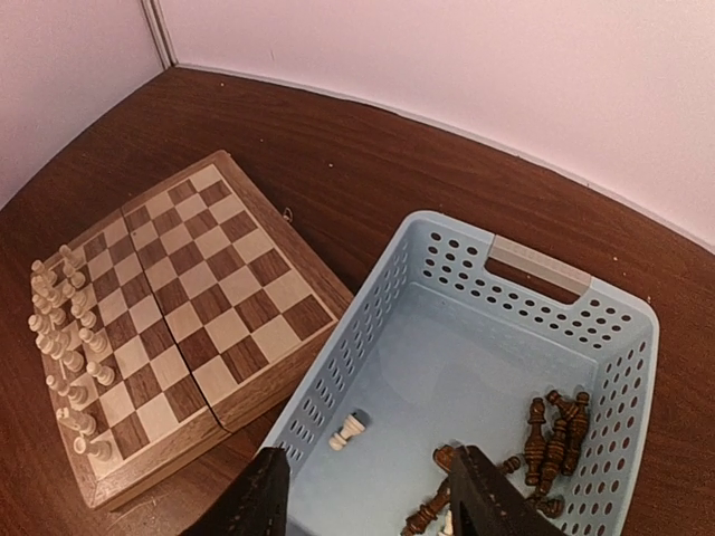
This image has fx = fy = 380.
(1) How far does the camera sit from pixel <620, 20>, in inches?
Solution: 10.7in
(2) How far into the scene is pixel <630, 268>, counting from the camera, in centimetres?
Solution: 34.3cm
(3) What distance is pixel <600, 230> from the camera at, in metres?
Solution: 0.373m
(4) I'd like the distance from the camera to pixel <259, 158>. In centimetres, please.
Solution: 44.6cm
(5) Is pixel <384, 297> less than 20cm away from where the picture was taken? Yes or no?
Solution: no
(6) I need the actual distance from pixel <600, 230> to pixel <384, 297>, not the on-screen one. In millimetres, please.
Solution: 278mm
